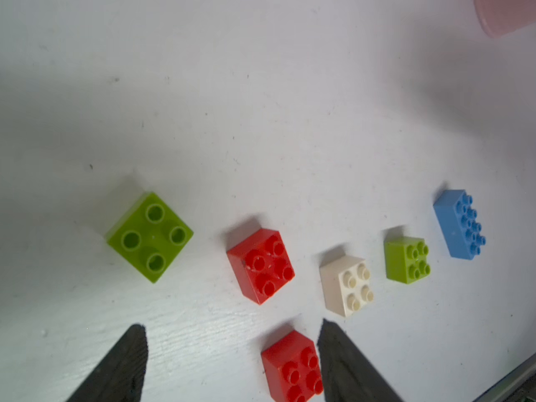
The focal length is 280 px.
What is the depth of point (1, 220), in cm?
12.9
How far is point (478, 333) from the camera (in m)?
0.32
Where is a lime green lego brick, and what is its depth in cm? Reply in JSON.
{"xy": [149, 235], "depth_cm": 14.2}
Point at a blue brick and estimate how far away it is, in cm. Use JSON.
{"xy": [461, 228], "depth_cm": 27.9}
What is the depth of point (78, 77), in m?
0.15
